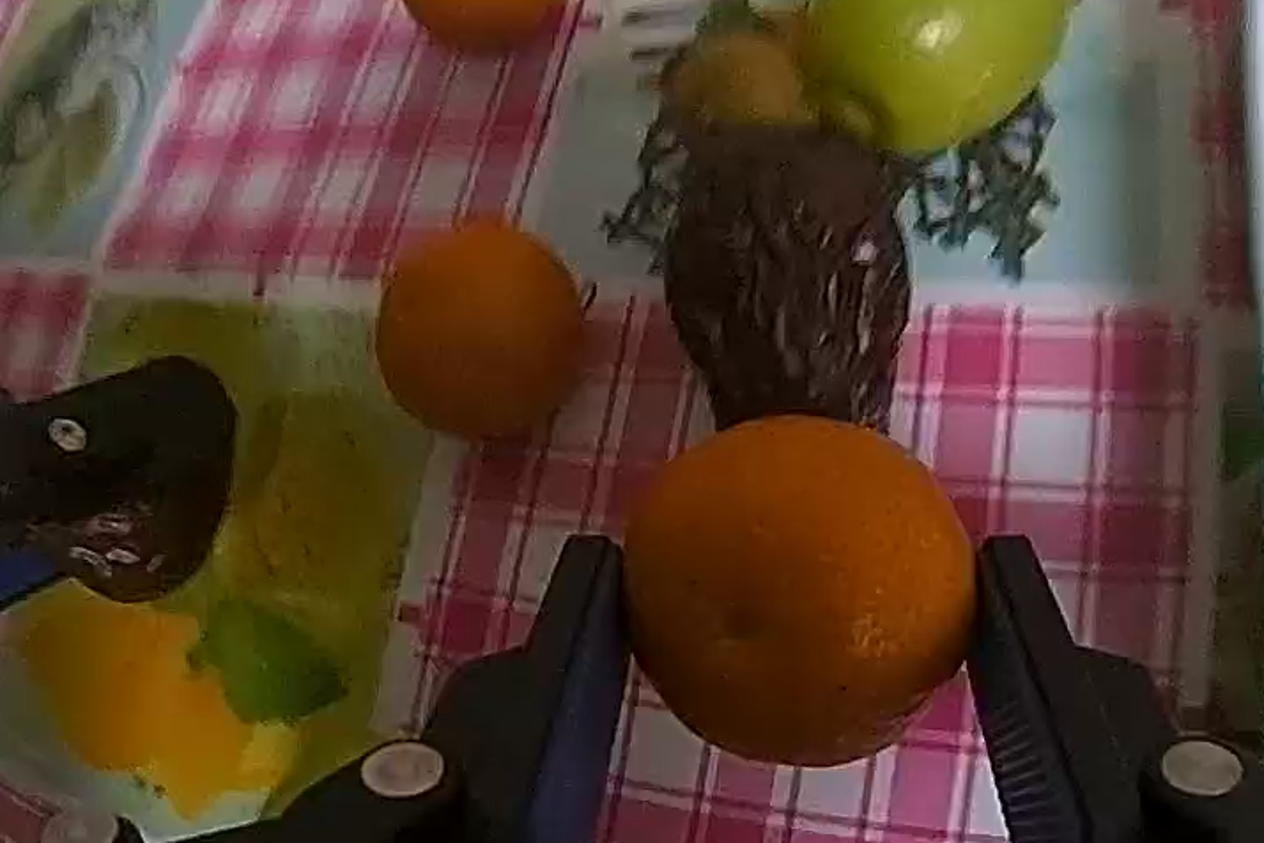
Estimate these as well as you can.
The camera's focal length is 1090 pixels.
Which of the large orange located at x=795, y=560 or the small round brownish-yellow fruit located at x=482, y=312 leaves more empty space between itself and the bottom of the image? The small round brownish-yellow fruit
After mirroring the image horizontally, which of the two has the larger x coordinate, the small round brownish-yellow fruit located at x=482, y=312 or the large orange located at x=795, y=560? The small round brownish-yellow fruit
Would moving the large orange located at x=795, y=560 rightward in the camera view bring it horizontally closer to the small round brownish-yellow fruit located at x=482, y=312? No
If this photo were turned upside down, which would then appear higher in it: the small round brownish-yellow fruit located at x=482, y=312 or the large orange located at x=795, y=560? The large orange
